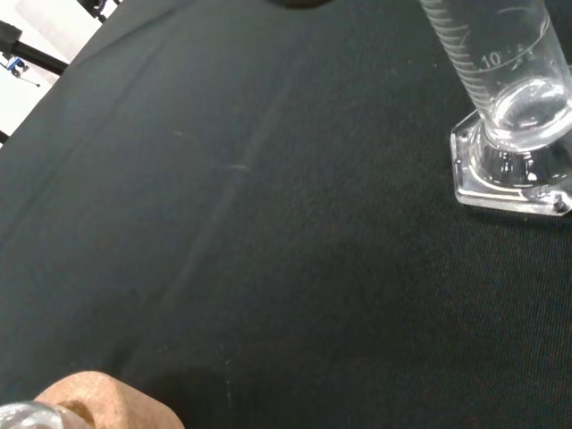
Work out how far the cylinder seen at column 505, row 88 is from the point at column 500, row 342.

2.8 inches.

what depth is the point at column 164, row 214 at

11.9 inches.

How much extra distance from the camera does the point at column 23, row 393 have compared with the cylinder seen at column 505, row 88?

4.5 inches.

